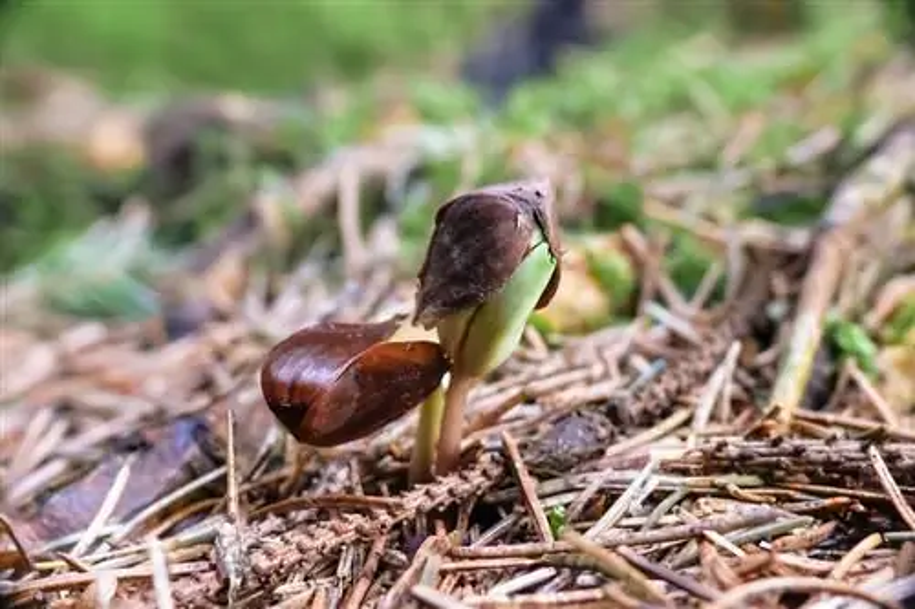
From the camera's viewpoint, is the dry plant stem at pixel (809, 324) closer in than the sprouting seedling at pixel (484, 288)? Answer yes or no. no
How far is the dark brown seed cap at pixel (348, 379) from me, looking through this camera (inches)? ~4.9 in
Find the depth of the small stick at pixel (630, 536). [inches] ~4.8 in
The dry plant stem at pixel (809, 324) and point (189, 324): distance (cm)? ~9.0 cm
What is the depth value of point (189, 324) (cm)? ~21.1 cm
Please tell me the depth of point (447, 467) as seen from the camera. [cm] ~13.4 cm
